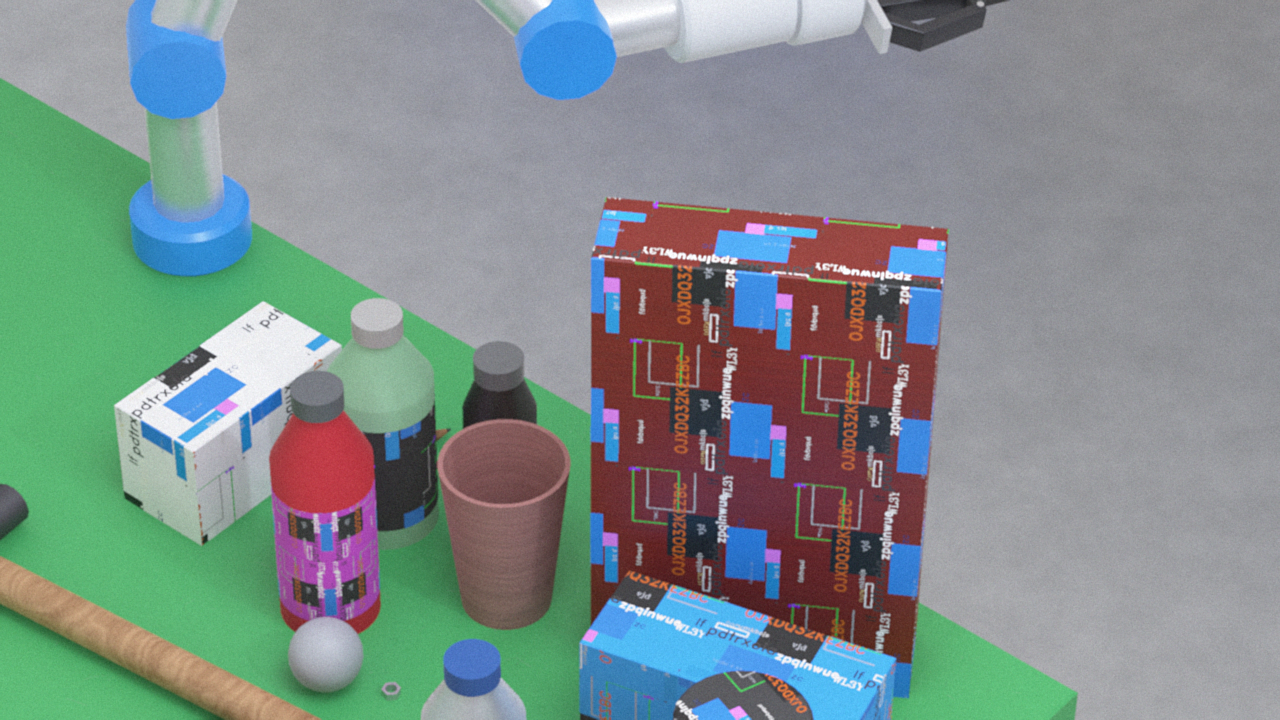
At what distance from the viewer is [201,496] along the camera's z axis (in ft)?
7.059

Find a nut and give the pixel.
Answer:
(391, 687)

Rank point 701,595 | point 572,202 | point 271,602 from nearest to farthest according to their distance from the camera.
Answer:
point 701,595 < point 271,602 < point 572,202

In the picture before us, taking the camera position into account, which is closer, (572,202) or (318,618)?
(318,618)

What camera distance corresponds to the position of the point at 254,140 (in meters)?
3.682

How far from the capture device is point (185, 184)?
2.339 metres

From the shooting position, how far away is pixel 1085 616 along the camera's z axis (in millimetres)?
3164

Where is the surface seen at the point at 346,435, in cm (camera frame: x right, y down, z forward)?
(-16.5, 4.2, 204.0)

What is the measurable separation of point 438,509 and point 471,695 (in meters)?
0.305

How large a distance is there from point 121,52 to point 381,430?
176.6 cm

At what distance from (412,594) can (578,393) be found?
124.8cm

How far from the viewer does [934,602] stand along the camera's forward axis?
3176 millimetres

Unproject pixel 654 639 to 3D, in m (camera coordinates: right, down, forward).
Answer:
(0.008, 0.152, 1.982)

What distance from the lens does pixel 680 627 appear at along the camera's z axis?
1.990m

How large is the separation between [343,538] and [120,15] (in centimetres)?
188.2

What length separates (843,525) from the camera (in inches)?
78.87

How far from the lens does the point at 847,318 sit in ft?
6.263
